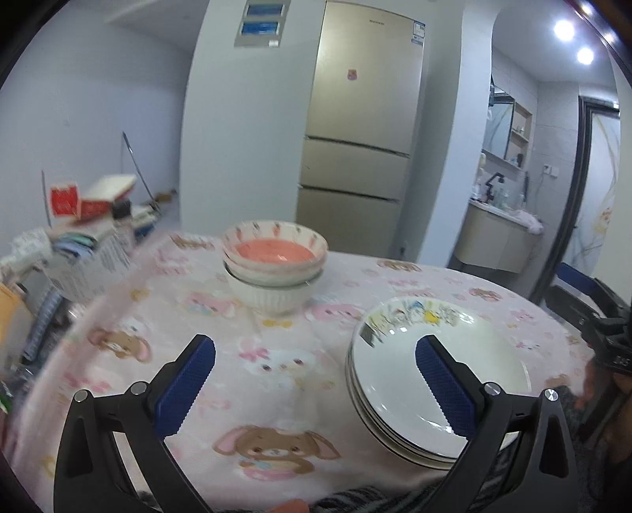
Query: Quick check: how far is the surface at (400, 244) from the surface at (445, 207)? Reply in plain English.
Result: Straight-line distance, the surface at (400, 244) to the surface at (445, 207): 493 millimetres.
Query: What's the spatial distance between the surface at (364, 204) and the surface at (429, 353)? Reply in plain English.
Result: A string stretched from the surface at (364, 204) to the surface at (429, 353) would measure 1147 millimetres.
Query: Find the distance between the surface at (429, 353) and the camera. Reply in plain English.
Result: The camera sees the surface at (429, 353) at a depth of 95 millimetres.
Query: Where along the depth axis is the surface at (364, 204), counting from the camera? Reply in plain English.
Result: From where the picture was taken, the surface at (364, 204) is about 1171 millimetres away.
Query: Tell me the distance from the viewpoint to the surface at (298, 369). Reply in plain English.
Result: The z-distance from the camera to the surface at (298, 369) is 222 millimetres.
